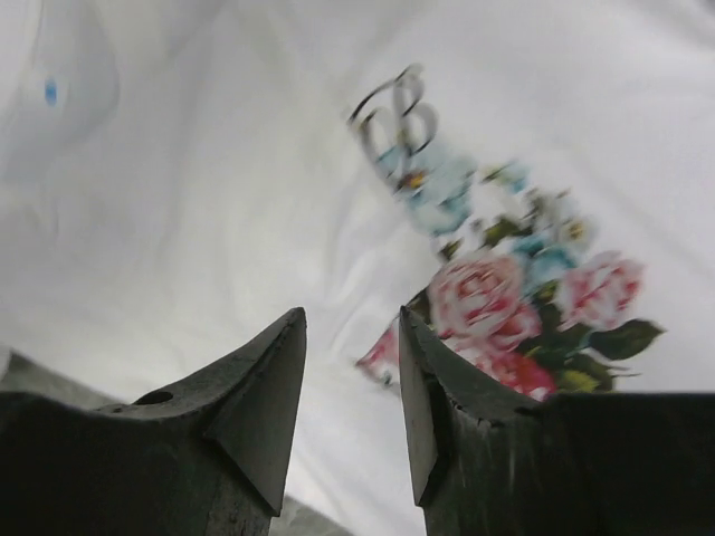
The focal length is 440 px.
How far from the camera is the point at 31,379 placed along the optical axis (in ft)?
0.918

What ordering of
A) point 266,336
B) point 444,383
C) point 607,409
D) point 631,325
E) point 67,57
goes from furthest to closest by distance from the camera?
point 631,325, point 67,57, point 266,336, point 444,383, point 607,409

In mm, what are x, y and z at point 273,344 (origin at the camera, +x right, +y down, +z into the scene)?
(-23, 20, 110)

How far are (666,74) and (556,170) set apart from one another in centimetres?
7.9

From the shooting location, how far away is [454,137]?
0.250 m

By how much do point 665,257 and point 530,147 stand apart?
0.364 feet

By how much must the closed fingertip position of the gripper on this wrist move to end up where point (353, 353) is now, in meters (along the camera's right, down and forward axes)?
(-0.003, 0.036, 0.127)

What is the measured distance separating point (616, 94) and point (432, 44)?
0.356ft

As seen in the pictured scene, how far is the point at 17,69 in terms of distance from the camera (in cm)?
24.0

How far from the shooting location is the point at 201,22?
23.6cm

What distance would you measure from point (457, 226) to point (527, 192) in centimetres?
4.6

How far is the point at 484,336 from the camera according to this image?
276 mm

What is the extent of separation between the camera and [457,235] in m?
0.262

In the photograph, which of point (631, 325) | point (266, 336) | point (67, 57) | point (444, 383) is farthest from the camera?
point (631, 325)

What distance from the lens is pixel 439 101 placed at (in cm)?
24.5

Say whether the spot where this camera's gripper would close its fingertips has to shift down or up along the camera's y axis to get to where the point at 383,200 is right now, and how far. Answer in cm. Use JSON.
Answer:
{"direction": "up", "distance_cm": 5.6}

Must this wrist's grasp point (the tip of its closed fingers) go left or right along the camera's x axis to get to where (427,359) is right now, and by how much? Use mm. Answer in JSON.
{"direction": "right", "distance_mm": 19}

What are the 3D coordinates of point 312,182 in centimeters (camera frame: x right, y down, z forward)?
(-3.1, -4.8, 25.3)

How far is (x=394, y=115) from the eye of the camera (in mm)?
246

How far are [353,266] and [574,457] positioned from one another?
23.4 centimetres

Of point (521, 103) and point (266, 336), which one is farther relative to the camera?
point (521, 103)

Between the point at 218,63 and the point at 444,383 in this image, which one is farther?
the point at 218,63

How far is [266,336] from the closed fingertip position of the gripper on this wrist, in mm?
39

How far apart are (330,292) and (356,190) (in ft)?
0.207

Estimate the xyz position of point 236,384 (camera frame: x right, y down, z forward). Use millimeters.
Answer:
(-25, 23, 84)

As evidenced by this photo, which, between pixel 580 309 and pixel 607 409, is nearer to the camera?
pixel 607 409

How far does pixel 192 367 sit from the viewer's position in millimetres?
279
